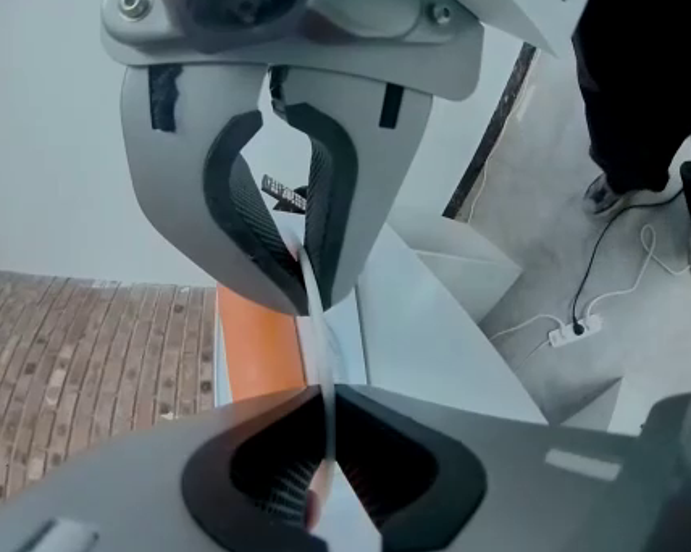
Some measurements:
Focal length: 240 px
Estimate the camera's range to the spot at pixel (343, 152). Reply in plain English. Measured from the camera, the spot at pixel (343, 152) is 8.5cm away.
Where along the depth axis is the spot at pixel (238, 230), counting from the camera? Reply in plain English. From the viewpoint of this photo, the spot at pixel (238, 230) is 9.1cm away.
camera to the spot at pixel (310, 118) longer than camera to the spot at pixel (469, 131)? no
Does the spot at pixel (226, 196) lie farther from the camera than the spot at pixel (422, 202)? no
Find the depth of the spot at pixel (548, 181). Reply in plain English. The distance from the camera to the spot at pixel (548, 181) comes out to 70.3cm.
Give the 3D distance separating the spot at pixel (226, 196) and the spot at pixel (343, 152). Reply in plain English. The distance of the spot at pixel (226, 196) from the spot at pixel (343, 152) is about 4.7cm.
The spot at pixel (422, 202) and the spot at pixel (238, 230): distance? Reply in plain English. As the crow flies, the spot at pixel (422, 202) to the spot at pixel (238, 230) is 98.2cm.
